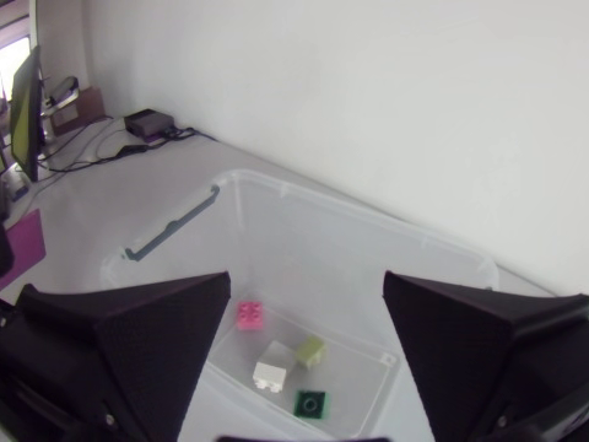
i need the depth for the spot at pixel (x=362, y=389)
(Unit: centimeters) 27.3
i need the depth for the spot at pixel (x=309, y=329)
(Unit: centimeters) 34.0
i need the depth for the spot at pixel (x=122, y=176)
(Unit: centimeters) 63.9
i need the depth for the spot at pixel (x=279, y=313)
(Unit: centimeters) 35.9
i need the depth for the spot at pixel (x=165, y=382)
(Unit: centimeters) 6.7
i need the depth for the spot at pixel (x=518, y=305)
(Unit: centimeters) 5.0
